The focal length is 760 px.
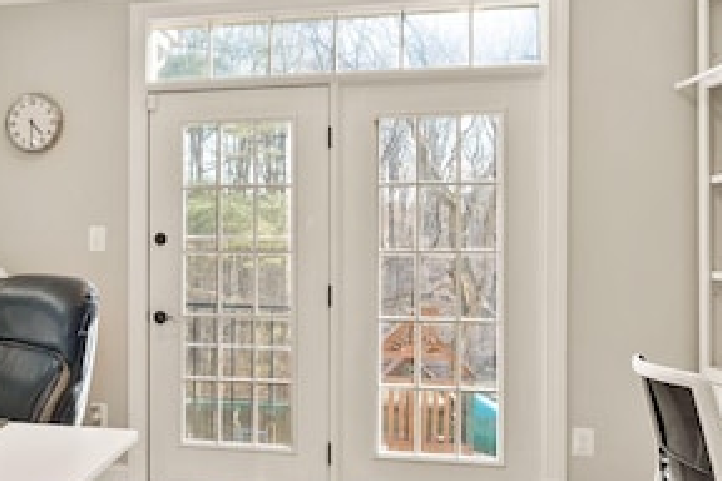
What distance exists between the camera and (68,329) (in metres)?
2.08

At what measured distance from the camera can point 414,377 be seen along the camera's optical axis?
3668mm

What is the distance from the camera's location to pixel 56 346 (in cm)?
209

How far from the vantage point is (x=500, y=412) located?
366cm

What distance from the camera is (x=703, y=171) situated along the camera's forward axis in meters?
3.52

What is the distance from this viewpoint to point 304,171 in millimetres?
3652

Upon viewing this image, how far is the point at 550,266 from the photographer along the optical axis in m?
3.64

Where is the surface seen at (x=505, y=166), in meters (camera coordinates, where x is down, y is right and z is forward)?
(-0.33, 0.61, 3.66)

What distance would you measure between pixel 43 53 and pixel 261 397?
6.81 ft

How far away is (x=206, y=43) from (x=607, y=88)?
72.3 inches

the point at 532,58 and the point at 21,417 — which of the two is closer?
the point at 21,417

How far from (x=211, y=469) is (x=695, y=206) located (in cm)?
246

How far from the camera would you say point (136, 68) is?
143 inches

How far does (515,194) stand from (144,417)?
6.70 ft

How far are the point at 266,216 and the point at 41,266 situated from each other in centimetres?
120

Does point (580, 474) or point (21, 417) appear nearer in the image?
point (21, 417)

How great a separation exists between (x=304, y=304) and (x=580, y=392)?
49.4 inches

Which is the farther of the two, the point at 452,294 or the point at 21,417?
the point at 452,294

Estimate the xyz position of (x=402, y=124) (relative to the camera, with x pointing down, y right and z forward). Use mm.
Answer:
(-540, 163, 3663)

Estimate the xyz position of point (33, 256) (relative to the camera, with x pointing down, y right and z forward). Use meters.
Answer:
(0.08, -1.68, 3.67)

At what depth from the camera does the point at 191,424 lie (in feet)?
12.1
